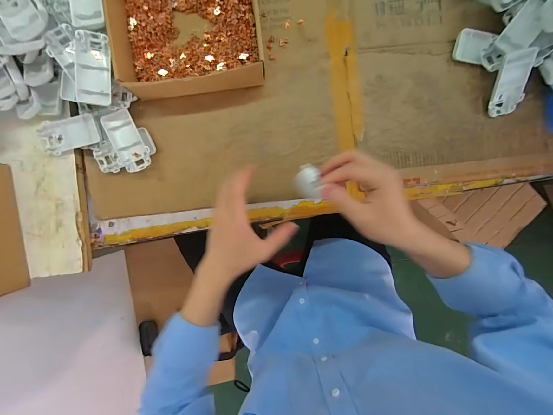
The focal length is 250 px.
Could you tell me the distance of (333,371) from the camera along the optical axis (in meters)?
0.347

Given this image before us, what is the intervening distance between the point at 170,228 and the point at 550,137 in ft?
2.150

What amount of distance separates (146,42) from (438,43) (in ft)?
1.537

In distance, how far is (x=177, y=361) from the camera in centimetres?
34.8

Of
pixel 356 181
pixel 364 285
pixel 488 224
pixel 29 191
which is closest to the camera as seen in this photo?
pixel 356 181

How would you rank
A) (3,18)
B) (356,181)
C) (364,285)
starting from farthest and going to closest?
(364,285) → (3,18) → (356,181)

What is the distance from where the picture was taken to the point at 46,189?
415mm

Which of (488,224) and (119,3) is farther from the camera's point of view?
(488,224)

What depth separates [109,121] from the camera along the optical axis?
0.406 meters

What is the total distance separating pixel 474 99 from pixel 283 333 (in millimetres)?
530

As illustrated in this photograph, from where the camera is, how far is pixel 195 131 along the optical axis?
435 mm

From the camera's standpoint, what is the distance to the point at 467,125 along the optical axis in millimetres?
431

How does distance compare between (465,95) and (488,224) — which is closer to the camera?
(465,95)

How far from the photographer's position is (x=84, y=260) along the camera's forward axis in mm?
417

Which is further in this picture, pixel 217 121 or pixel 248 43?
pixel 217 121

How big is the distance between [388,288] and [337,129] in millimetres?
346

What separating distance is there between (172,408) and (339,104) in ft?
1.684

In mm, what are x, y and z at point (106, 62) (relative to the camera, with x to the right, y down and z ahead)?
(-246, -208, 368)

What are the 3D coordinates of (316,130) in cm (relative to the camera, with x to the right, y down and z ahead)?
(6.6, -12.6, 42.1)

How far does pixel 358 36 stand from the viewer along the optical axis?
0.416 m

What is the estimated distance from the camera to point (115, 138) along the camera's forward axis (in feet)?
1.343

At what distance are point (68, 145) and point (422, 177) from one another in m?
0.584

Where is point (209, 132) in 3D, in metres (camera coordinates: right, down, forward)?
(-0.114, -0.128, 0.434)
